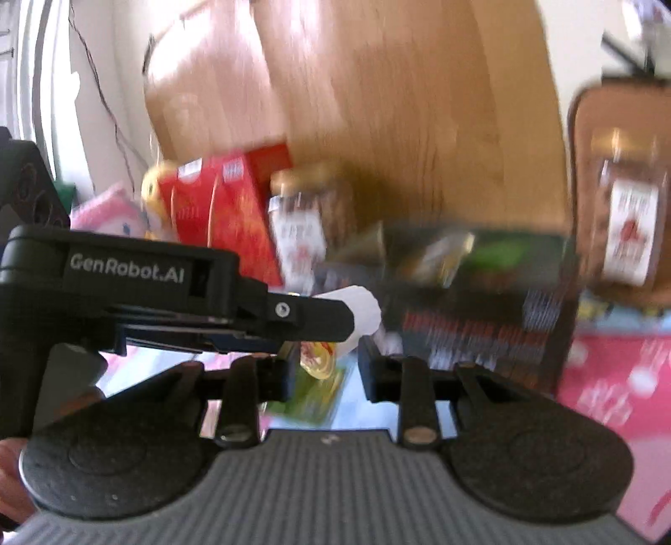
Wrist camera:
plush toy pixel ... (113, 218)
